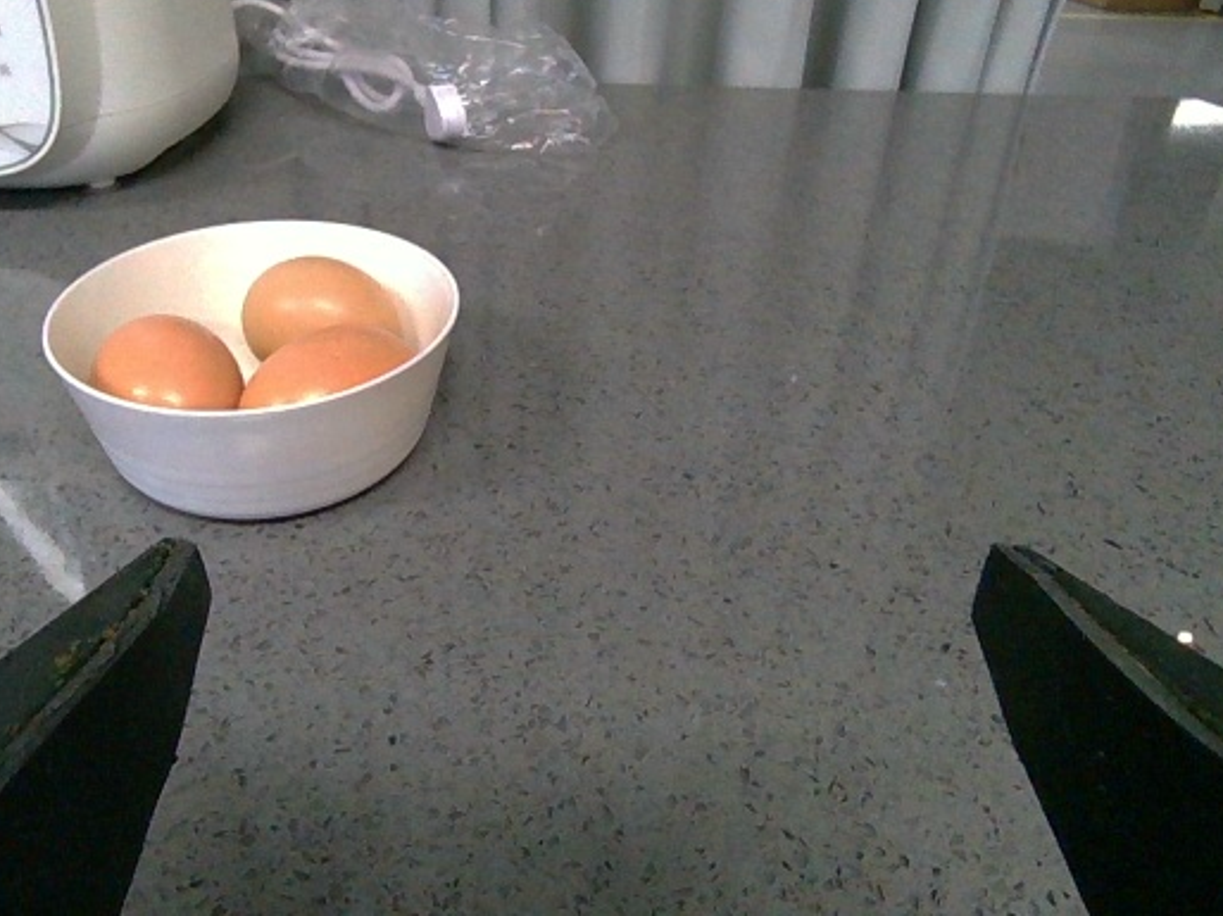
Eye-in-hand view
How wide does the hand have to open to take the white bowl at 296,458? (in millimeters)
Approximately 103 mm.
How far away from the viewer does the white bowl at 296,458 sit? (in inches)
Approximately 9.6 in.
